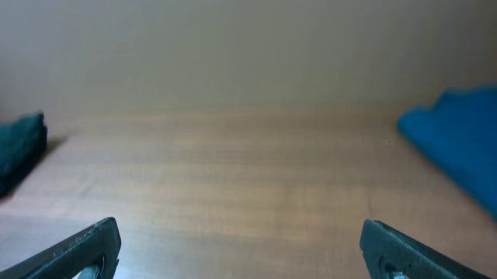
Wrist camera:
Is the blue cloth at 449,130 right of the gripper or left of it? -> right
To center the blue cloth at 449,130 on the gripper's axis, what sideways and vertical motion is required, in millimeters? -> right: 309, down: 76
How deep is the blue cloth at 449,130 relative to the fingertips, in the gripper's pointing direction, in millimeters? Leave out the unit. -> 283
